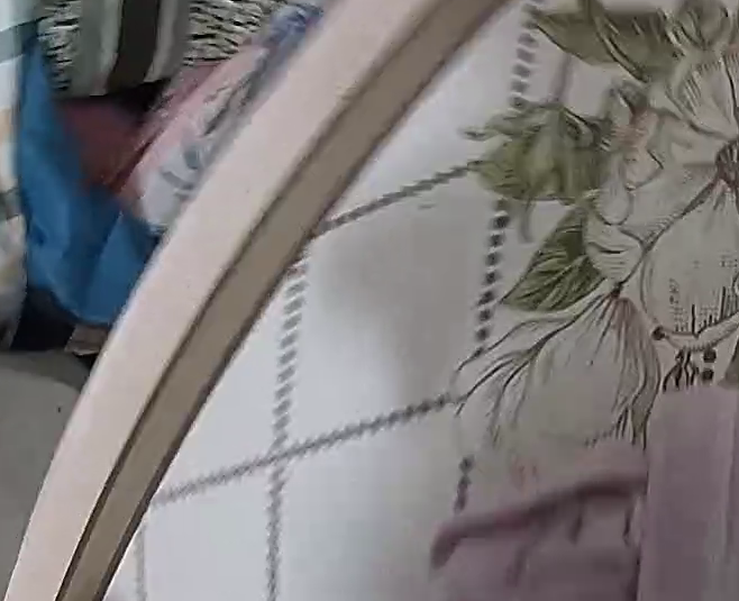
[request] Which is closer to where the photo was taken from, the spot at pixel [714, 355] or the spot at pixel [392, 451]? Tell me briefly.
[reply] The spot at pixel [714, 355] is closest.
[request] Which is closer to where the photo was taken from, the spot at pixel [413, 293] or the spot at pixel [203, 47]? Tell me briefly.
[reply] The spot at pixel [413, 293] is closest.
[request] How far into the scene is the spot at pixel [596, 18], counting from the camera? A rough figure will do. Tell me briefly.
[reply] Around 15 cm.
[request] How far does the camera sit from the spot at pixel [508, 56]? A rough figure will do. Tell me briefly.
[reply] Somewhere near 16 cm.
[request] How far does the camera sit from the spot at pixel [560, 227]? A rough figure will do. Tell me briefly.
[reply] About 15 cm from the camera.
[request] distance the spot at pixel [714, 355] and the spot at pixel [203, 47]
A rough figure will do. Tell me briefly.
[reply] Estimated: 66 cm.
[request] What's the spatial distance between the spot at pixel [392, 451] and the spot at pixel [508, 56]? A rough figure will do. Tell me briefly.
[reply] Straight line: 10 cm.
